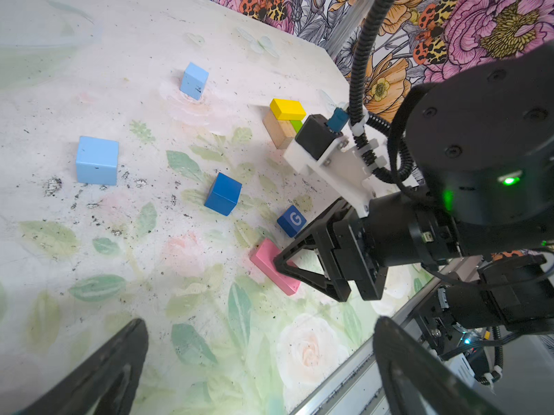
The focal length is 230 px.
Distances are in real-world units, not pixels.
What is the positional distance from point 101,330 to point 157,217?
0.324 ft

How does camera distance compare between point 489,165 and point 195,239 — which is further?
point 195,239

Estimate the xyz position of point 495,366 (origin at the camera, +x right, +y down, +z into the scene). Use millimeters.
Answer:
(351, 239, 410)

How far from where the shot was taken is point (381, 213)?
0.20 m

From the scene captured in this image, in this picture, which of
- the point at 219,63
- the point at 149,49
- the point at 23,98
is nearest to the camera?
the point at 23,98

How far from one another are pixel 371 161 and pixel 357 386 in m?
0.23

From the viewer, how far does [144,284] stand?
0.20 m

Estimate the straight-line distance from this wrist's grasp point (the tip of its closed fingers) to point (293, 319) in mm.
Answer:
182

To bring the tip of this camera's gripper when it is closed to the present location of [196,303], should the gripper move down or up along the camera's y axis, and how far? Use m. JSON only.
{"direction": "down", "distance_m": 0.035}

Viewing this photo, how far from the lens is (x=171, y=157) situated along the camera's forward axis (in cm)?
27.2

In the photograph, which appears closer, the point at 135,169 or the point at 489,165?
the point at 489,165

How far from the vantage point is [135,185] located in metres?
0.23

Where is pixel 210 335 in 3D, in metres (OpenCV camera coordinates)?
(-0.061, 0.107, 0.210)

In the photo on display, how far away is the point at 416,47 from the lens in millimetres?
680

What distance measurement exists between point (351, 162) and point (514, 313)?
1.085ft

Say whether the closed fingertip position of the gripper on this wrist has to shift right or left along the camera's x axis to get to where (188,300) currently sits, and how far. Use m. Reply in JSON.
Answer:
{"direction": "left", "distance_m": 0.075}

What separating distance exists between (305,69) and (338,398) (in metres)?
0.65

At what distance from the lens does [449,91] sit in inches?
4.79

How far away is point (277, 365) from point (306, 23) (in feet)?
2.84

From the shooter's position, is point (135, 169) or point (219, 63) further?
point (219, 63)

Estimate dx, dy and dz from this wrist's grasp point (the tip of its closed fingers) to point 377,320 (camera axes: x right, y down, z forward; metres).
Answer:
(0.048, -0.005, 0.005)

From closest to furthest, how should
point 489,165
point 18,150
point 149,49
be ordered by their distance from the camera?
point 489,165 < point 18,150 < point 149,49

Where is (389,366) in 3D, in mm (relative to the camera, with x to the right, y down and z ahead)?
(41, 55, 91)

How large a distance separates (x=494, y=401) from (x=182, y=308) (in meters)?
0.49

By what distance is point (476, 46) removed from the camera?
589 millimetres

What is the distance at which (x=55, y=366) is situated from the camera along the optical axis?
150mm

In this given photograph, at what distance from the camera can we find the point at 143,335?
0.09 m
